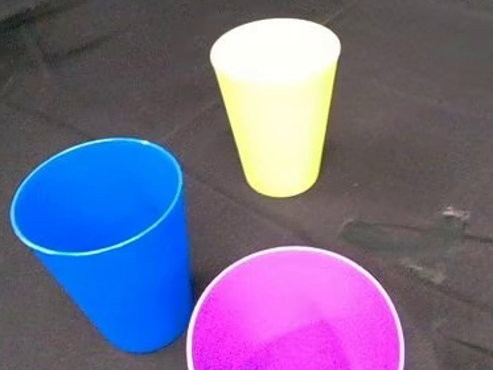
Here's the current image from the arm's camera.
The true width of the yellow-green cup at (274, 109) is 55 mm.
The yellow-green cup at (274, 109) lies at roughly 249 mm from the camera.
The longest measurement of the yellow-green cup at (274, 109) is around 94 mm.
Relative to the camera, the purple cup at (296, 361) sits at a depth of 189 mm.
